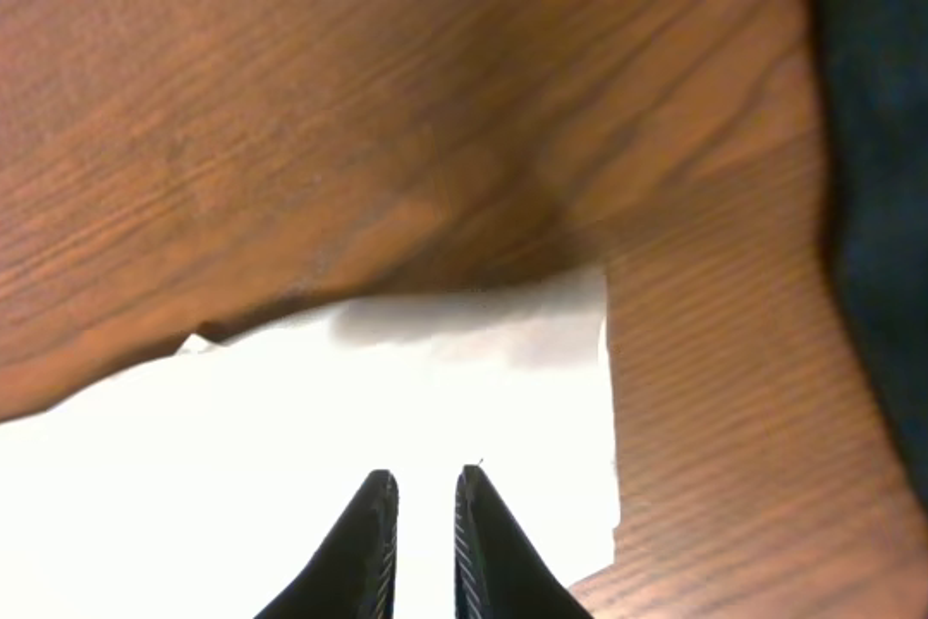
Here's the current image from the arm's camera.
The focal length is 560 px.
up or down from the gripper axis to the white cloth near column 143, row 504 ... down
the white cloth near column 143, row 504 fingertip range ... 19.2 centimetres
